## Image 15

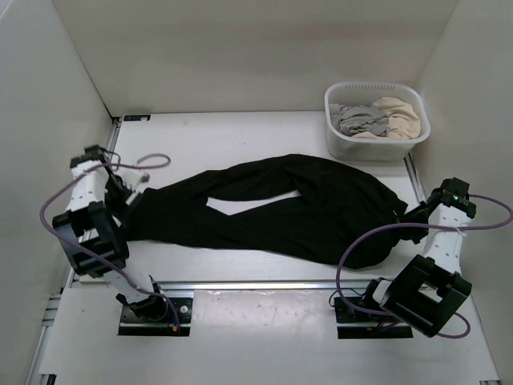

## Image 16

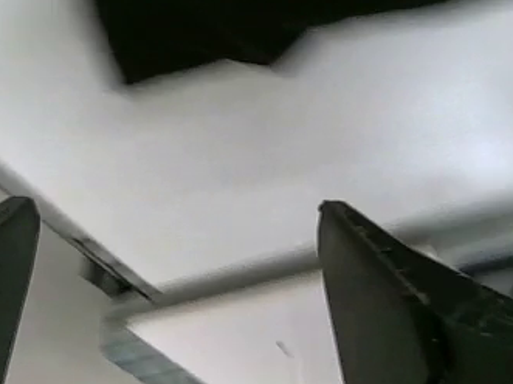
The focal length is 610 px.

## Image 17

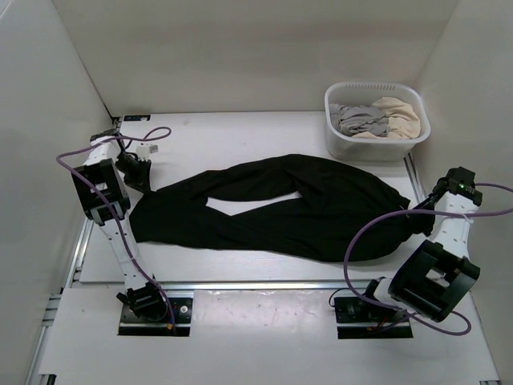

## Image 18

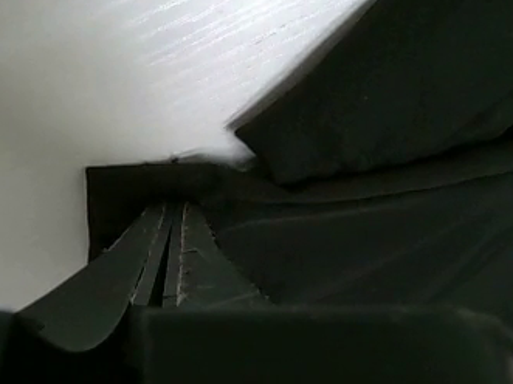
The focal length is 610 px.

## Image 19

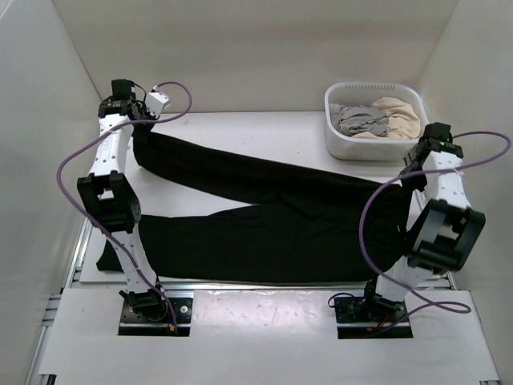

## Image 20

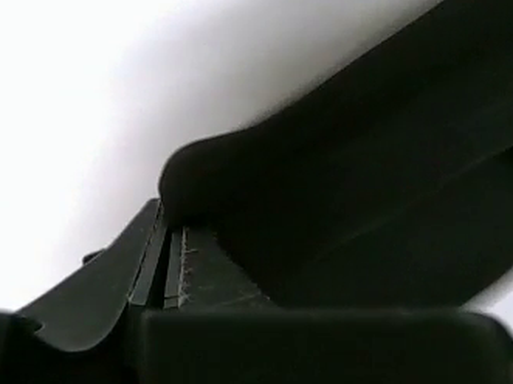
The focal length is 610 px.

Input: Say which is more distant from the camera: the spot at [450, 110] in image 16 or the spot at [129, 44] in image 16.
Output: the spot at [450, 110] in image 16
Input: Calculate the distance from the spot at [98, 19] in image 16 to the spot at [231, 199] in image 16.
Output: 11.4cm
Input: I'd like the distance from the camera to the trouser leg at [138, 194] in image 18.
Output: 13.6cm
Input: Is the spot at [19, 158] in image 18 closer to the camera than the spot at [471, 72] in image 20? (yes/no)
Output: yes
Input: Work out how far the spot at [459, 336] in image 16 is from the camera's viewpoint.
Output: 7.4cm
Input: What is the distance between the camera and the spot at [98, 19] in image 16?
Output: 20.2cm
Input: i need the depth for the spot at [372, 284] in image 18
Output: 19.6cm
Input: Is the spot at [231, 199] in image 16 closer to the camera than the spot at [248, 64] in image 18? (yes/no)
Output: no
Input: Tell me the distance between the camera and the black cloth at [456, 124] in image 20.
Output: 19.8cm
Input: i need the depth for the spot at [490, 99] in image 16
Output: 23.9cm
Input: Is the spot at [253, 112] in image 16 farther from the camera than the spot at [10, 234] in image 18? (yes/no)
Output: yes
